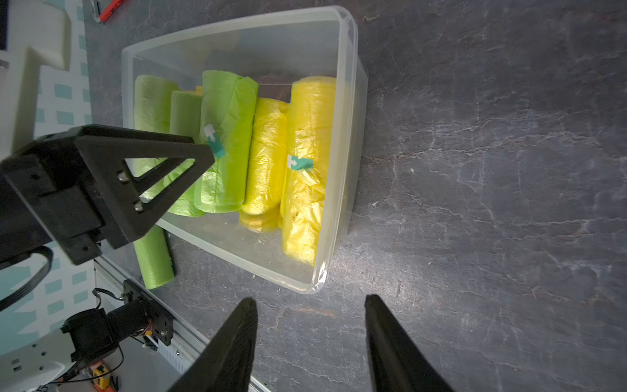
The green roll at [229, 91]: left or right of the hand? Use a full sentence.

To bring the tool in line with the green roll at [229, 91], nudge it left.

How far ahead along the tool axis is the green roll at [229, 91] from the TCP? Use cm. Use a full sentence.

Depth-wise, along the approach, the green roll at [229, 91] lies in front of the fingers by 15.7 centimetres.

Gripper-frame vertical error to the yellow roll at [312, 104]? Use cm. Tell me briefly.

Shift 6.9 centimetres up.

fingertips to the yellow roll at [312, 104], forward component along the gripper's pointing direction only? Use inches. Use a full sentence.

Moving straight along its axis, the tool tip reaches the level of the yellow roll at [312, 104] after 4.1 inches.

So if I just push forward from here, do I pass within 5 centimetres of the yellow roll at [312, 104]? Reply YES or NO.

NO

